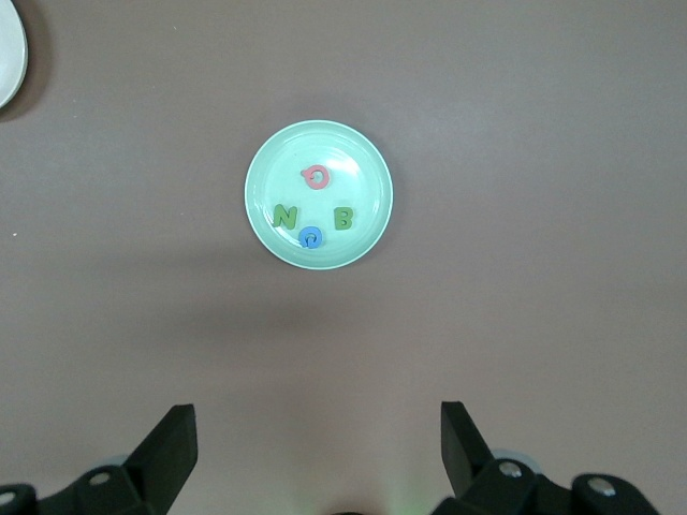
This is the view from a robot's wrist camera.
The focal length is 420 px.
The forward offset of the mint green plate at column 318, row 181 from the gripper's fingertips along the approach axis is 42 centimeters.
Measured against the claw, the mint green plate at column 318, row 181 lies left.
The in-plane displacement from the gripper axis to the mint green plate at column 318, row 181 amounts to 2 centimeters left and 12 centimeters up.
